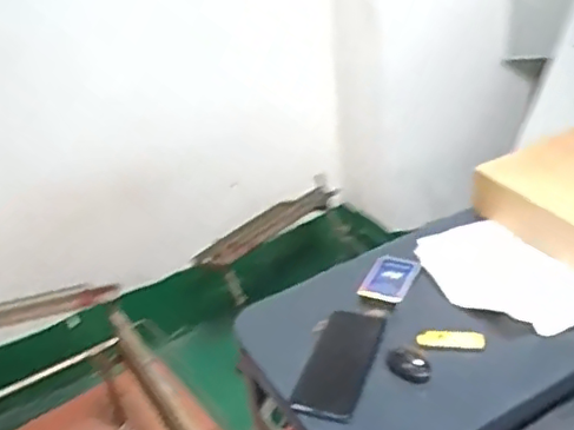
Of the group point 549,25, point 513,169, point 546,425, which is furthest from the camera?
point 549,25

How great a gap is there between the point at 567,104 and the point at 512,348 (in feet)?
2.04

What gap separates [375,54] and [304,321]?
1.19 meters

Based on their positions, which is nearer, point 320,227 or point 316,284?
point 316,284

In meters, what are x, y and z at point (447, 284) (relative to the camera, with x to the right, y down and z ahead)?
(0.217, 0.094, 0.940)

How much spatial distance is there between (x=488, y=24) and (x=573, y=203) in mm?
1242

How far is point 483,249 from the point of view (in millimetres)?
983

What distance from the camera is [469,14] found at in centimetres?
199.9

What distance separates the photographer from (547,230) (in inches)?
36.81

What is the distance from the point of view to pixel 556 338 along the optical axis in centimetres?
85.0

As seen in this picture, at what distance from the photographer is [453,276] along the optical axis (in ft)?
3.13

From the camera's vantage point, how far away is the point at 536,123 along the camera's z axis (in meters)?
1.31

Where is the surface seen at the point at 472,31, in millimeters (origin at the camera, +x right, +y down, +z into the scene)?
(540, -537, 2023)

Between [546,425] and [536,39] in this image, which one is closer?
[546,425]

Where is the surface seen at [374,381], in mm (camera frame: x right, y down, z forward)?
(103, 196, 817)

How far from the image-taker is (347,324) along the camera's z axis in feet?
2.87

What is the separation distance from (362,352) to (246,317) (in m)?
0.19

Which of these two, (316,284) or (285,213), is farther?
(285,213)

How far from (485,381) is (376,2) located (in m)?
1.31

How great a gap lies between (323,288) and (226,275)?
897 mm

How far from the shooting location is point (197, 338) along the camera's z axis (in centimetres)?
204.5

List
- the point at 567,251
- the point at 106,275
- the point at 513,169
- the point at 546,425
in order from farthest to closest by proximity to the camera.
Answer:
the point at 106,275 > the point at 513,169 > the point at 567,251 > the point at 546,425

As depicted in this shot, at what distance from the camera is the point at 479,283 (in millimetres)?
935
